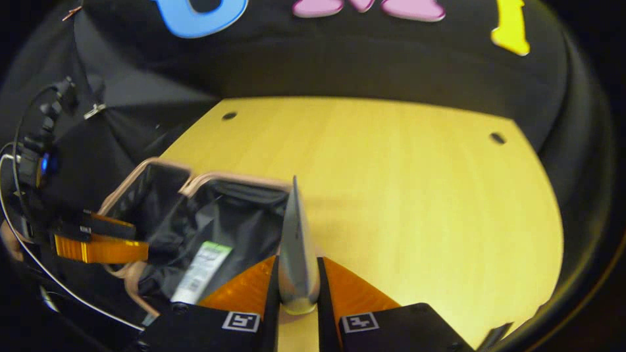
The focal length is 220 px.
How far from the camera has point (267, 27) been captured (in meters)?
0.398

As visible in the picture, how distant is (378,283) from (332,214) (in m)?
0.161

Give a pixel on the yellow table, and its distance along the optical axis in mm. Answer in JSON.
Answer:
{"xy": [399, 189], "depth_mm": 382}

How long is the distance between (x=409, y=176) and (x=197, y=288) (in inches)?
17.70

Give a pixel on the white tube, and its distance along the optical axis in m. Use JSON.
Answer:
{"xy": [200, 272], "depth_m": 0.263}

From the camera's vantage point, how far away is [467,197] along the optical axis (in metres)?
0.338

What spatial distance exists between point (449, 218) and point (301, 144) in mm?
384

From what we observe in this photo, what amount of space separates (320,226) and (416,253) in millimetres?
173

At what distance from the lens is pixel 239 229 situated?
33.9 cm

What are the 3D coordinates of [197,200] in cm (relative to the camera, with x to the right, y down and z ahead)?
(-21.8, 5.5, 35.5)

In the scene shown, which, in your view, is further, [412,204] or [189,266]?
[412,204]

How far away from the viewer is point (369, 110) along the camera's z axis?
574 millimetres

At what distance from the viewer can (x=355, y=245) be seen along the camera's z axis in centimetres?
31.8

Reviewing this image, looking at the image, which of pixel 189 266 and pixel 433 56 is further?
pixel 433 56

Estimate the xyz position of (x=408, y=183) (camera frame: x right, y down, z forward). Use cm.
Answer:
(19.1, 1.8, 38.9)

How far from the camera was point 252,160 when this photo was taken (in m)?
0.494

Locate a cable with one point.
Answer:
(7, 218)

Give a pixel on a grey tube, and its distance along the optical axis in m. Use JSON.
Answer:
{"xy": [295, 249], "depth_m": 0.110}

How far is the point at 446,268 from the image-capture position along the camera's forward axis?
0.837 feet

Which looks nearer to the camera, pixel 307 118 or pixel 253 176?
pixel 253 176

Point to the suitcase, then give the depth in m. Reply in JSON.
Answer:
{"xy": [215, 179], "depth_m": 0.372}

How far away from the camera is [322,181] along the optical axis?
1.390ft
